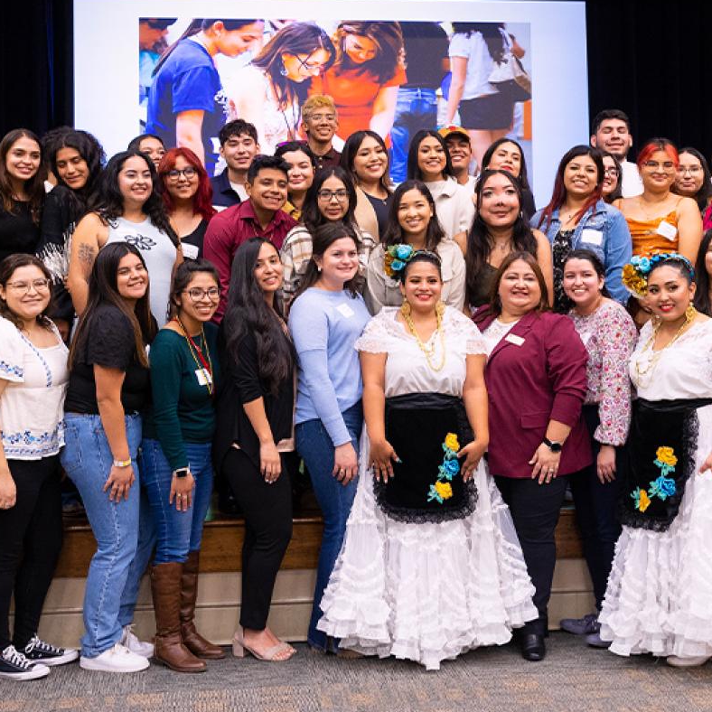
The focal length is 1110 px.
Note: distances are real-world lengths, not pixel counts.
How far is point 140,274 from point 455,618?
5.14 feet

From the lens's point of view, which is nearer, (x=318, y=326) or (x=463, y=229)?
(x=318, y=326)

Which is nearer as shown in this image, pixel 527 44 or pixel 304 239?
pixel 304 239

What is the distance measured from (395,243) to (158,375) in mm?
1049

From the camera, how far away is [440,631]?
374cm

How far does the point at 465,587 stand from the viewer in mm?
3804

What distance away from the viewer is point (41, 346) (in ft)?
12.1

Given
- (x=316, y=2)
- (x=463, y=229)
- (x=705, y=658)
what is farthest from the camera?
(x=316, y=2)

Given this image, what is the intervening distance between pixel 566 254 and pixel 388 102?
345 centimetres

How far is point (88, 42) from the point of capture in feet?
24.2

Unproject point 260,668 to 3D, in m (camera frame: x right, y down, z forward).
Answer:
(-0.32, 1.05, 3.77)

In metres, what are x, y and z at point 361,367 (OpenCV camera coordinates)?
(0.02, 0.04, 3.86)

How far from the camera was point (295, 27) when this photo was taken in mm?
7421

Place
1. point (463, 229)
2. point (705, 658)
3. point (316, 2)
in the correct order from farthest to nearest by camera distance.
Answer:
point (316, 2) > point (463, 229) > point (705, 658)

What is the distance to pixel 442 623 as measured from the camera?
3749 mm

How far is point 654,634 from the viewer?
3.70 m

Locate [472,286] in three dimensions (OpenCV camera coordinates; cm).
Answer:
(44, -26, 421)

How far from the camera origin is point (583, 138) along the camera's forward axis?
7790 millimetres

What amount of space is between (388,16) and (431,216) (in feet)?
12.6

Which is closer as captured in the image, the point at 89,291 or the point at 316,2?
the point at 89,291

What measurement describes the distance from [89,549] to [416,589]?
1168 mm

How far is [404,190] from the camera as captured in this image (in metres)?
4.15

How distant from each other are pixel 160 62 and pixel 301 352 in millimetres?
4118
